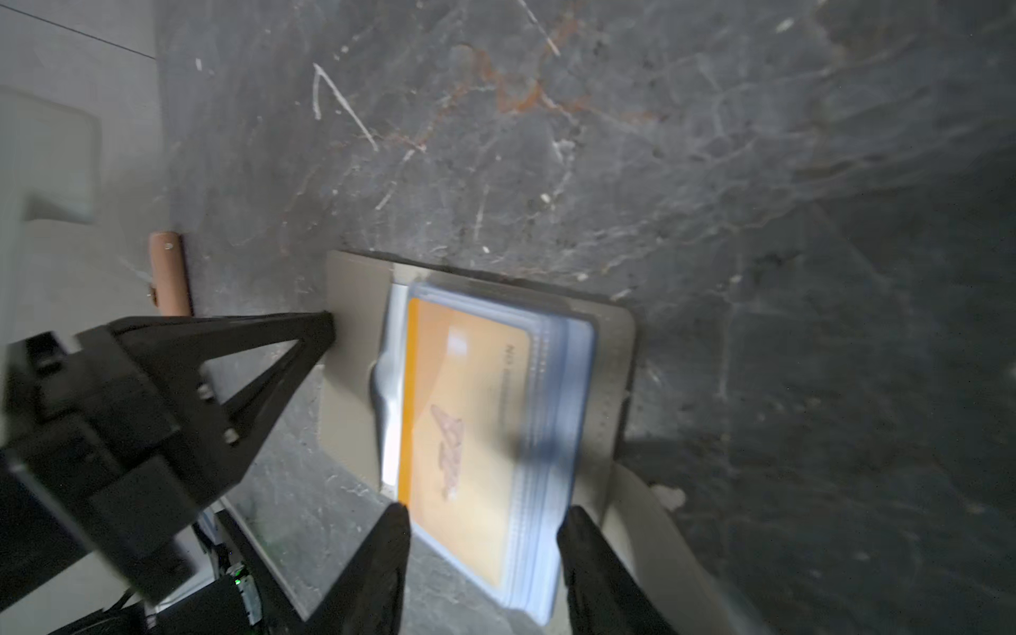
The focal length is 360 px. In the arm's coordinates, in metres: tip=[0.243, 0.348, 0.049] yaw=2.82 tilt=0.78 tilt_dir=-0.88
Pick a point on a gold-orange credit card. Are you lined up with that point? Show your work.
Gold-orange credit card: at (467, 413)
Spot straight below the gripper: (535, 487)
Offset right in the image ≈ -0.026 m
Offset up in the image ≈ 0.018 m
Image right, in the arm's axes = (cos(yaw), sin(yaw)) = (cos(2.82), sin(2.82)) = (-0.949, 0.316)
Image up, in the arm's axes = (-sin(yaw), cos(yaw)) = (-0.316, -0.949)
Move = offset right × image right + offset up × image up = -0.026 × (-0.949, 0.316) + 0.018 × (-0.316, -0.949) = (0.019, -0.025) m
Target = tip + move = (0.243, 0.348) + (0.019, -0.025) = (0.262, 0.323) m
Length of the move = √(0.019² + (-0.025)²) = 0.031 m
Lined up (within 0.02 m)? 0.031 ≥ 0.02, so no
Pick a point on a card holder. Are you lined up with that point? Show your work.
Card holder: at (352, 385)
Spot straight below the gripper: (535, 487)
Offset right in the image ≈ -0.118 m
Offset up in the image ≈ 0.009 m
Image right, in the arm's axes = (cos(yaw), sin(yaw)) = (cos(2.82), sin(2.82)) = (-0.949, 0.316)
Image up, in the arm's axes = (-sin(yaw), cos(yaw)) = (-0.316, -0.949)
Move = offset right × image right + offset up × image up = -0.118 × (-0.949, 0.316) + 0.009 × (-0.316, -0.949) = (0.109, -0.046) m
Target = tip + move = (0.243, 0.348) + (0.109, -0.046) = (0.352, 0.302) m
Length of the move = √(0.109² + (-0.046)²) = 0.118 m
Lined up (within 0.02 m)? 0.118 ≥ 0.02, so no
